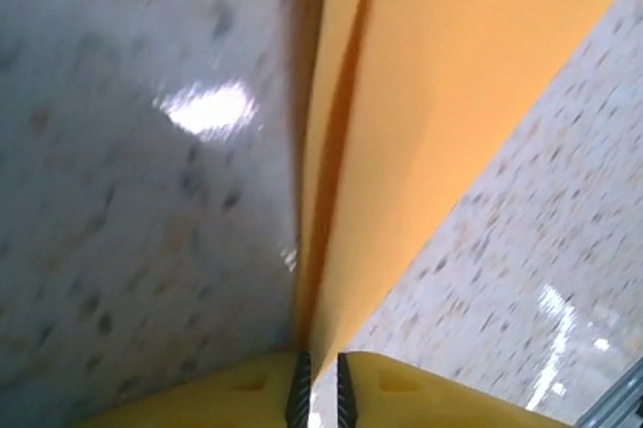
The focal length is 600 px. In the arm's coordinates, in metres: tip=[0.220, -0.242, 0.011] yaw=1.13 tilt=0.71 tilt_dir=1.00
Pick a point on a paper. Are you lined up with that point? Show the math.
Paper: at (497, 23)
Going straight down, the gripper lands at: (309, 367)
Gap right in the picture ≈ 0.036 m
Gap up in the picture ≈ 0.049 m
Picture right, in the arm's axes = (cos(yaw), sin(yaw)) = (cos(1.13), sin(1.13)) = (0.427, 0.904)
Picture up, in the arm's axes = (-sin(yaw), cos(yaw)) = (-0.904, 0.427)
Move = gap right · picture right + gap up · picture up = 0.036 · (0.427, 0.904) + 0.049 · (-0.904, 0.427) = (-0.029, 0.053) m
Goal = tip + move = (0.220, -0.242) + (-0.029, 0.053) = (0.191, -0.189) m
Distance to move = √((-0.029)² + 0.053²) = 0.060 m
Lined up (within 0.02 m)? 0.060 ≥ 0.02, so no
